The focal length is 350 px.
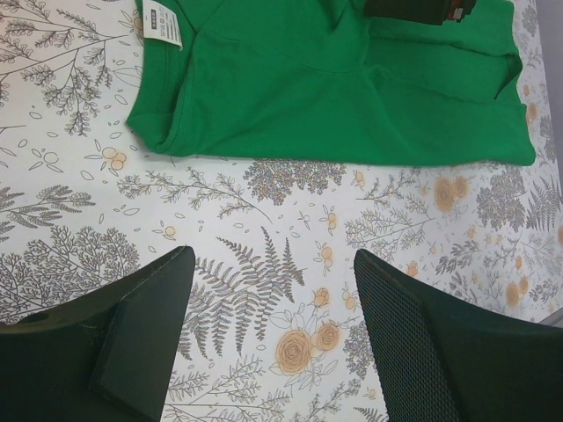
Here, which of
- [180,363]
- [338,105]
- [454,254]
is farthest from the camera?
[454,254]

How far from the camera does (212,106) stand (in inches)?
10.42

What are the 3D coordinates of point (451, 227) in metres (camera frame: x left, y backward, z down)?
(-0.236, -0.457, 0.017)

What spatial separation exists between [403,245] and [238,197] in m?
0.216

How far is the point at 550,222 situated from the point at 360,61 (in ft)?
1.660

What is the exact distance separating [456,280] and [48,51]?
497 millimetres

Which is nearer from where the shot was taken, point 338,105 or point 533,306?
point 338,105

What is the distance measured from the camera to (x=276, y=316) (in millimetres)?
311

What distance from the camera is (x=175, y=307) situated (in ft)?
0.411

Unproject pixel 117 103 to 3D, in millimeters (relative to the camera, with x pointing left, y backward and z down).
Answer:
(117, -254, -82)

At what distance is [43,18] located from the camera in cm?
23.4

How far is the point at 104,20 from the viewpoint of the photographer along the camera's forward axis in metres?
0.253

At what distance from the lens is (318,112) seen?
1.108ft

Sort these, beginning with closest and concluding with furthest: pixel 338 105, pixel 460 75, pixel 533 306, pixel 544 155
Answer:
pixel 338 105
pixel 460 75
pixel 533 306
pixel 544 155

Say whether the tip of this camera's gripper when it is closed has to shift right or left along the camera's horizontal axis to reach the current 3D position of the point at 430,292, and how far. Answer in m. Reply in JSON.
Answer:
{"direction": "right", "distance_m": 0.044}

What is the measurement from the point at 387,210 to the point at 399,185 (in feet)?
0.124

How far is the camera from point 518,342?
4.9 centimetres

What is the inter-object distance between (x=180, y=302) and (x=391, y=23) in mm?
420

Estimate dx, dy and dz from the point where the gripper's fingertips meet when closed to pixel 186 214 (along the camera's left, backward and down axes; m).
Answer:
(0.069, -0.126, -0.018)

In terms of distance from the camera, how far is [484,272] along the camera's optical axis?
1.610 feet

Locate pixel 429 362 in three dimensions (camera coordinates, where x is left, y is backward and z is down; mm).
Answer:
(-35, -77, 33)

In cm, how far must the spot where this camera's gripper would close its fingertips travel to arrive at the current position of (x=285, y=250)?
17.3

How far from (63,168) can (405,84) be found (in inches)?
14.87

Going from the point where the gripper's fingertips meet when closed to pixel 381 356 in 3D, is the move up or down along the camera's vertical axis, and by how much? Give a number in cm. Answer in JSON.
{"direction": "down", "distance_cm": 2.8}

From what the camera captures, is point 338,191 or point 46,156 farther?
point 338,191

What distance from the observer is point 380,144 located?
382 mm
